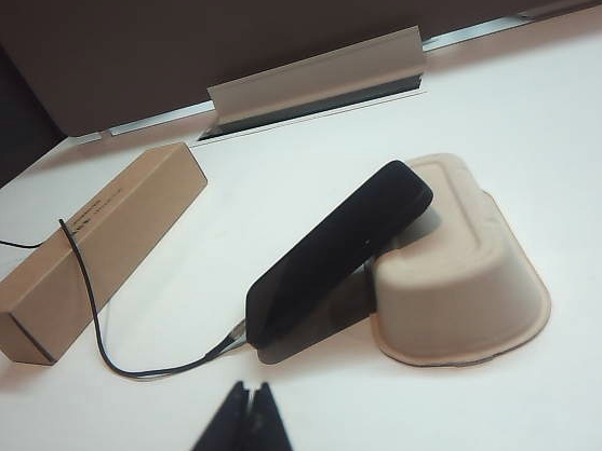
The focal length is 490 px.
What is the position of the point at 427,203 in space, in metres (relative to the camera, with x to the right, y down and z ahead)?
(0.081, -0.014, 0.315)

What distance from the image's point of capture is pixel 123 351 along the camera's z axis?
0.434 metres

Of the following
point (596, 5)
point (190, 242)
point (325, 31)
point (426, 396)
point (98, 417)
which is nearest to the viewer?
point (426, 396)

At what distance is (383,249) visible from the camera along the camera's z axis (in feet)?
1.077

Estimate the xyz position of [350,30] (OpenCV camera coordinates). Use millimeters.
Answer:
(77, -301, 753)

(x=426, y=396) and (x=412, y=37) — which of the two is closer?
(x=426, y=396)

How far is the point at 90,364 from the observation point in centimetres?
43.6

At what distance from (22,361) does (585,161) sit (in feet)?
1.767

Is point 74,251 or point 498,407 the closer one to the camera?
point 498,407

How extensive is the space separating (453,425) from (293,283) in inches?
5.48

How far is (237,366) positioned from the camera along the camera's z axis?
0.367 meters

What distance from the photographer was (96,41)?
894 millimetres

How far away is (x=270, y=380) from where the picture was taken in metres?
0.344

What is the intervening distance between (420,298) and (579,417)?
3.81 inches

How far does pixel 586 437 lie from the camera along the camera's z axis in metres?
0.241

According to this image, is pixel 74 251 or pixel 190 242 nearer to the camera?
pixel 74 251

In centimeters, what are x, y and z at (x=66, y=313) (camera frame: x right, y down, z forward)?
(-22.2, 8.3, 46.9)

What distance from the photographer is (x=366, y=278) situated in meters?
0.388

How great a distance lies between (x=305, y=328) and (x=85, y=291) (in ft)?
0.805

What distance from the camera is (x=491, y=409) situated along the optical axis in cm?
27.0

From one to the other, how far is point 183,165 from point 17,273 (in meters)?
0.225

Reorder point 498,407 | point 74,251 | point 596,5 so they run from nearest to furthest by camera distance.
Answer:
point 498,407
point 74,251
point 596,5

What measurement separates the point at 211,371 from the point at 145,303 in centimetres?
14.1
